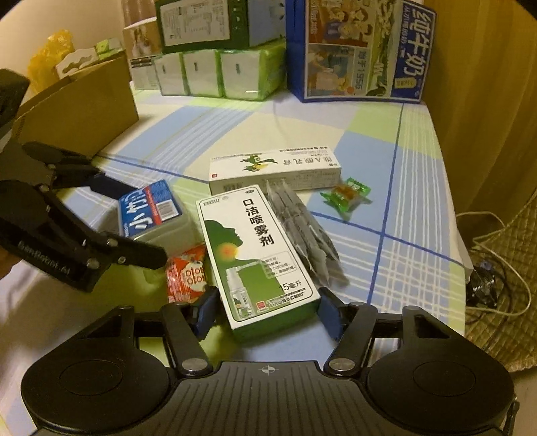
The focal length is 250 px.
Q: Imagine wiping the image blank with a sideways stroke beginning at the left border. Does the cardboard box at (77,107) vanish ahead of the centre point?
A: Yes.
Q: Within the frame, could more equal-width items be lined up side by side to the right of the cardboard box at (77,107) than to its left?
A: Yes.
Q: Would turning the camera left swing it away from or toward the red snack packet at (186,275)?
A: Toward.
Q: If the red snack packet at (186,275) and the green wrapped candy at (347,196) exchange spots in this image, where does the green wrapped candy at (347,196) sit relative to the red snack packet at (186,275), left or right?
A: Left.
